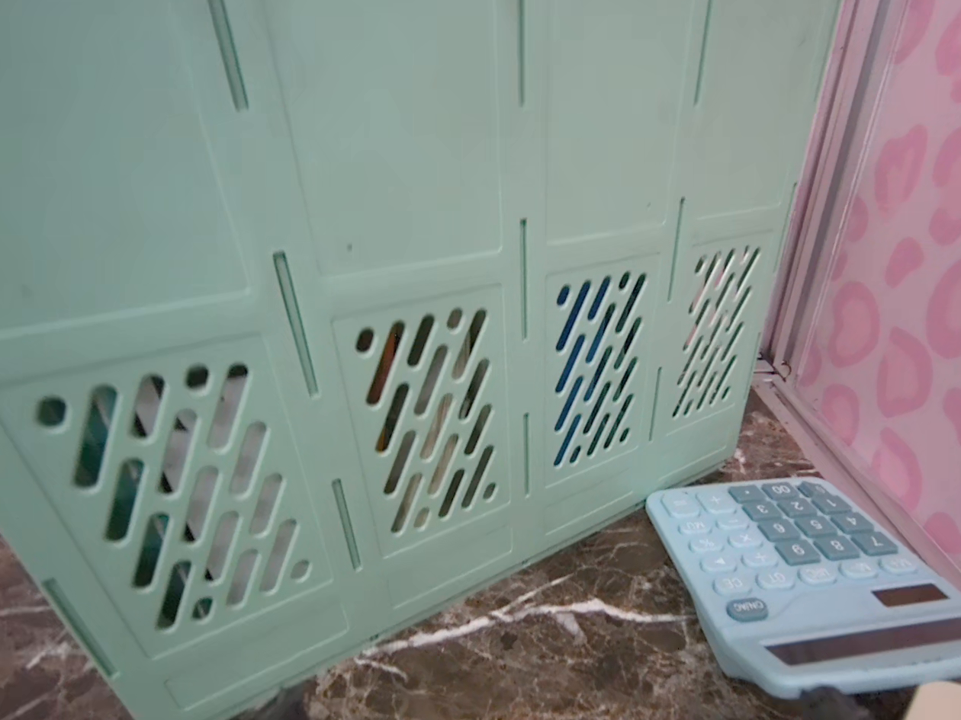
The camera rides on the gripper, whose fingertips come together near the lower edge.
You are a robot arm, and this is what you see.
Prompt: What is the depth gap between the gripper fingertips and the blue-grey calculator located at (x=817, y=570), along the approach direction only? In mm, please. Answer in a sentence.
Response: In the gripper's forward direction, the gap from the tips to the blue-grey calculator located at (x=817, y=570) measures 128 mm.

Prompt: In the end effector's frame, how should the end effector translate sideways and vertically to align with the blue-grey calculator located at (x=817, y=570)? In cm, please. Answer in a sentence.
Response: To line the gripper up with the blue-grey calculator located at (x=817, y=570) in its own frame, it should move 12.4 cm right and 7.8 cm down.

